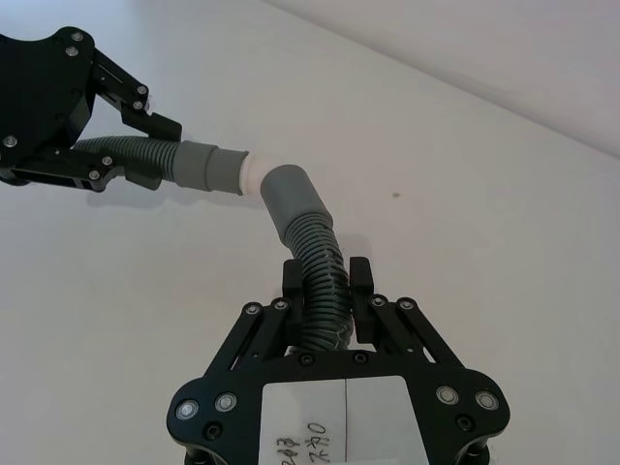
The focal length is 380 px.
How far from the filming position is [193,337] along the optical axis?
223mm

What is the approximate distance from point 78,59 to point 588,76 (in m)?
0.339

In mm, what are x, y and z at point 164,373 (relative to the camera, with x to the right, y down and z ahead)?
(-81, 80, 215)

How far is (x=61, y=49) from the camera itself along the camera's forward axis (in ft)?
0.624

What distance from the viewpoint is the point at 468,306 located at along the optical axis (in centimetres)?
21.5

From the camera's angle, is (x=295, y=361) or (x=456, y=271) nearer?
(x=295, y=361)

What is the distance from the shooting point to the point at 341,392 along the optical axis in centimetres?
10.5

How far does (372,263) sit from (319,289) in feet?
0.244

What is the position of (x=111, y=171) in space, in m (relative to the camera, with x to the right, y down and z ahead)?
(-0.099, -0.031, 0.192)

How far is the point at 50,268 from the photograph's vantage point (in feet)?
0.839

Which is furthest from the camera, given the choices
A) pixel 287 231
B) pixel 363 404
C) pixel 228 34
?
pixel 228 34

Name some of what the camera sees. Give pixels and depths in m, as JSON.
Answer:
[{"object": "corrugated hose", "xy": [320, 270], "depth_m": 0.171}, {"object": "wider smooth cuff", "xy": [285, 198], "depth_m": 0.184}]

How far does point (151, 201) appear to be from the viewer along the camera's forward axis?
0.897 feet

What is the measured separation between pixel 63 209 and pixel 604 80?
0.408 metres

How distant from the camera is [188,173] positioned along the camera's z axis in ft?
0.649

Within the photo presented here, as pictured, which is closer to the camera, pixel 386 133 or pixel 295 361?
pixel 295 361

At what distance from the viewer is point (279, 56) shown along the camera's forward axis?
341mm

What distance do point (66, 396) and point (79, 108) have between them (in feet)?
0.522
